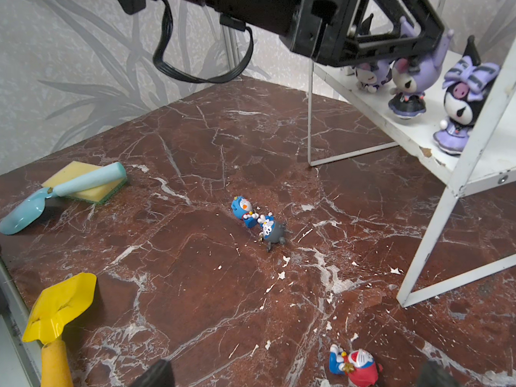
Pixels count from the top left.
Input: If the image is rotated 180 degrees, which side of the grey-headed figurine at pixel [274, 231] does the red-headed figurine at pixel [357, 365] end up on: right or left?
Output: left
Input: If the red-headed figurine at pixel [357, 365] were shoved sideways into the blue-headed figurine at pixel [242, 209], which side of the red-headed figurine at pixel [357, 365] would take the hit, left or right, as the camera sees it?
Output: left
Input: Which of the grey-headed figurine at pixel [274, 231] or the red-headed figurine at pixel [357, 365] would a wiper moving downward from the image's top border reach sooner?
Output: the grey-headed figurine
